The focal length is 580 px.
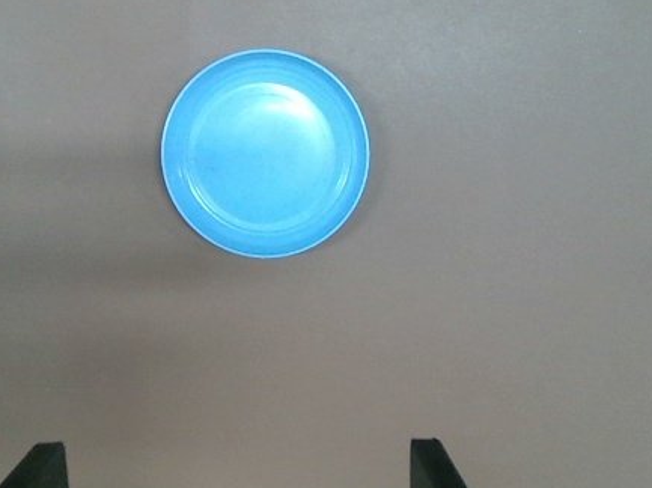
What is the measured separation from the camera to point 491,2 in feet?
1.780

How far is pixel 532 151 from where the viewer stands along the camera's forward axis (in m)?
0.582

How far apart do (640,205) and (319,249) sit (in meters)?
0.321

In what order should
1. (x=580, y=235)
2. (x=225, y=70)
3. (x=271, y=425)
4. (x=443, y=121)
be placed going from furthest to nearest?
(x=271, y=425)
(x=580, y=235)
(x=443, y=121)
(x=225, y=70)

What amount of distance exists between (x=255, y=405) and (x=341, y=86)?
35.1cm

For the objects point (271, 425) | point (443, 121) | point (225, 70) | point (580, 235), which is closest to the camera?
point (225, 70)

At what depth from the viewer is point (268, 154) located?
1.841 ft

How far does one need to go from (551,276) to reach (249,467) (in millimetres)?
390

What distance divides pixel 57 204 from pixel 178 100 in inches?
6.67

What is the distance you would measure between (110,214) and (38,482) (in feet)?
1.583

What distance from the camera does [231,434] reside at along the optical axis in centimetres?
64.7

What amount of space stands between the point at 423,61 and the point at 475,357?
31.2cm

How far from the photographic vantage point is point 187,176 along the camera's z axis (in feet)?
1.825

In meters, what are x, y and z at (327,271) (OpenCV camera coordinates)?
(0.000, 0.029, 0.604)

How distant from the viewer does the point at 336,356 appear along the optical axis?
0.629m

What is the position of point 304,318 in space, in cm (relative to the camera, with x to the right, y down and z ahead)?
(-2.3, 7.8, 61.6)

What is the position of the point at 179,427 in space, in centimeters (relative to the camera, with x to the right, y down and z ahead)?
(-16.4, 20.5, 64.1)

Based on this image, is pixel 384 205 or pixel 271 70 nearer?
pixel 271 70

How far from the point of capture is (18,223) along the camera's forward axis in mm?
574

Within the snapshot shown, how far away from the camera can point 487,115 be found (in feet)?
1.869

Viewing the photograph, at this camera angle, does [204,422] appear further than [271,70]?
Yes

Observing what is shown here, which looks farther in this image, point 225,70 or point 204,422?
point 204,422

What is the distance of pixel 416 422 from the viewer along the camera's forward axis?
655 millimetres
